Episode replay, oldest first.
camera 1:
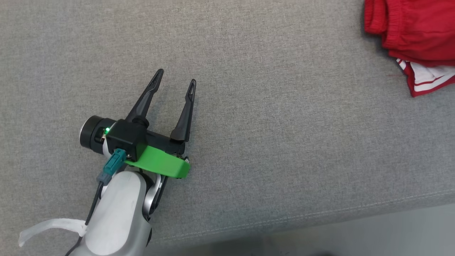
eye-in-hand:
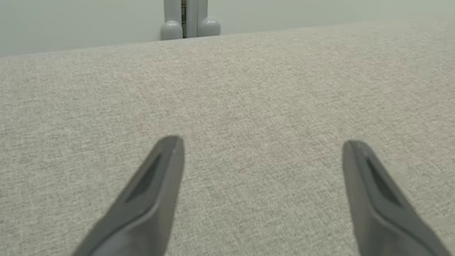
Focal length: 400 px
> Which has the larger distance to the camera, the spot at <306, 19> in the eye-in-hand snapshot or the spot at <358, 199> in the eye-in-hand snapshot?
the spot at <306, 19> in the eye-in-hand snapshot
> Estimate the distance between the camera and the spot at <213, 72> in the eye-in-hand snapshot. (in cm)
28.2cm
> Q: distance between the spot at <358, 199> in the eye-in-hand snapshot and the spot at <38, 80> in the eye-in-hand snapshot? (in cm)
23.5cm
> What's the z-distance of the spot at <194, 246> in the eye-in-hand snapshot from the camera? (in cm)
15.6cm
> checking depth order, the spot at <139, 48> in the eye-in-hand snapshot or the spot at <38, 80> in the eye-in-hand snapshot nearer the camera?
the spot at <38, 80> in the eye-in-hand snapshot
